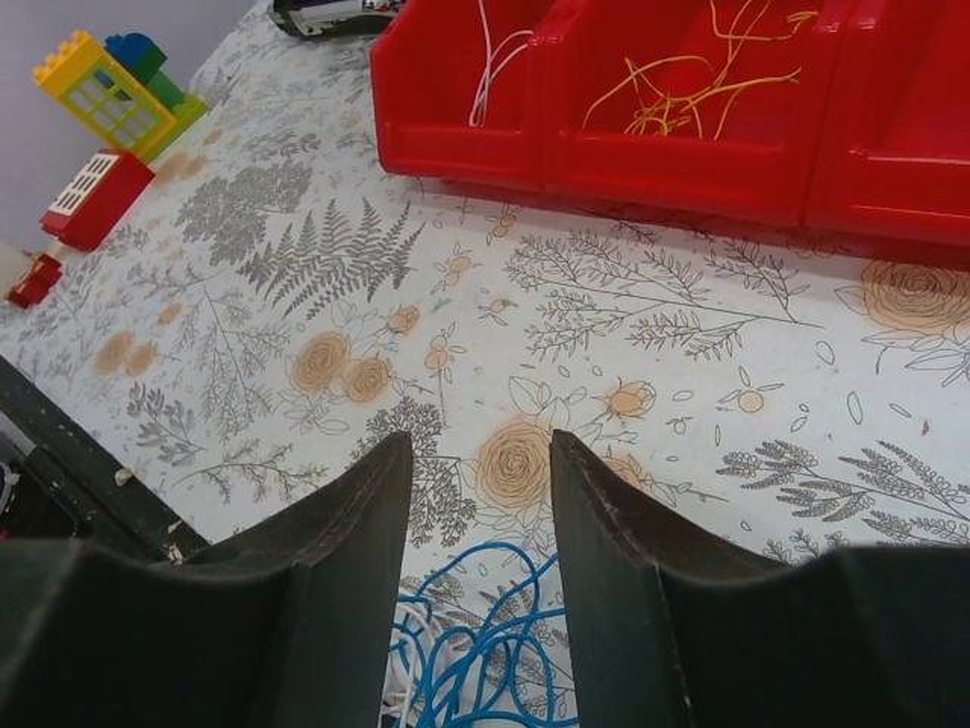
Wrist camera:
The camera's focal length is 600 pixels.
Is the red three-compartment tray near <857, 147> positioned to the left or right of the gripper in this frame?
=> Right
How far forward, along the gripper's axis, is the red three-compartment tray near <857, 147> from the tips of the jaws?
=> About 112 mm
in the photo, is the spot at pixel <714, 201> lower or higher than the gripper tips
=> Higher
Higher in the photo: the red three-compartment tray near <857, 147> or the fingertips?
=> The red three-compartment tray near <857, 147>
